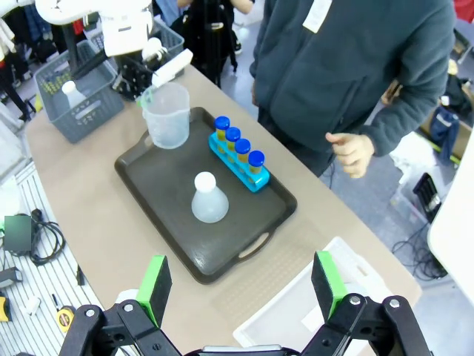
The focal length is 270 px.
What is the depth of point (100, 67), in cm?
75.9
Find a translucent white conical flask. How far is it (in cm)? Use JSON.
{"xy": [209, 205], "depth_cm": 54.8}
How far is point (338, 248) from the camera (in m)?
0.52
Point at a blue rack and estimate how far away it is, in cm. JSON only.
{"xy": [254, 182], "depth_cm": 59.5}
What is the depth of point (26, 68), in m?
2.01
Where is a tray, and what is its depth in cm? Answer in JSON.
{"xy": [158, 176], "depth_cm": 65.1}
